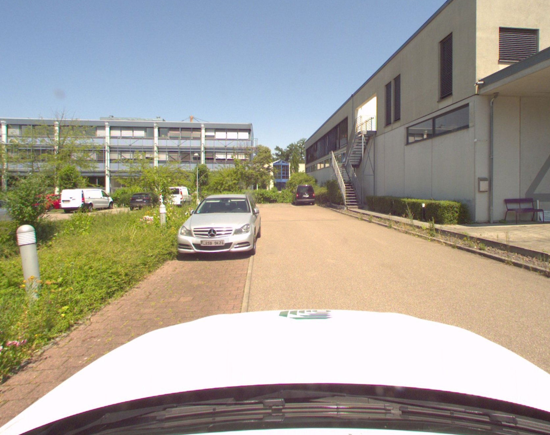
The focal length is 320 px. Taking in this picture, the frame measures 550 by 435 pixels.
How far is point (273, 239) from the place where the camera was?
10.2 m

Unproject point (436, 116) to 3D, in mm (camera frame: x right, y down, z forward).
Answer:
(7410, -4510, 13636)

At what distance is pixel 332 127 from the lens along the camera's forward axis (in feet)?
112

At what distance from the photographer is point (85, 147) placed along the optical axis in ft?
118

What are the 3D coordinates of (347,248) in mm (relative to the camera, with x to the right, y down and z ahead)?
(1958, 795, 8379)

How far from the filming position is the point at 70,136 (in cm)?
3498

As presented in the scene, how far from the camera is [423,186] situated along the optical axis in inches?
591

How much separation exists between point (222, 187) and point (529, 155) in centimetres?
2657

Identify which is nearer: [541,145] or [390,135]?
[541,145]

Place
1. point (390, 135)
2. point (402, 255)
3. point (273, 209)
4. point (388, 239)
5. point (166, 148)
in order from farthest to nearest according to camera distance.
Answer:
point (166, 148)
point (273, 209)
point (390, 135)
point (388, 239)
point (402, 255)

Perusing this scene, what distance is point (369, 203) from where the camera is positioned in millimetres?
19421

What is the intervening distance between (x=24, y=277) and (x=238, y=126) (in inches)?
1580

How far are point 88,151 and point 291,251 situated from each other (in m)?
36.5

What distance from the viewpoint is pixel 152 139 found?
140ft

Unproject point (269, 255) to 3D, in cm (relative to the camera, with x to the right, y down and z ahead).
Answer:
(-9, 86, 774)

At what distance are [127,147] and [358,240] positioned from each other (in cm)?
4050

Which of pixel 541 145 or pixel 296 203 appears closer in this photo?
pixel 541 145

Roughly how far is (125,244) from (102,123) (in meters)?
41.6

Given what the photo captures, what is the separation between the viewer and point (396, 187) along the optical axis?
18206mm

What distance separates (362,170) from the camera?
2423 cm

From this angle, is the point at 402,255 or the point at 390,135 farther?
the point at 390,135

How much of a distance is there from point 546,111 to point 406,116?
648cm

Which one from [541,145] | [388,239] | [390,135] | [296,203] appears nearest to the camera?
[388,239]
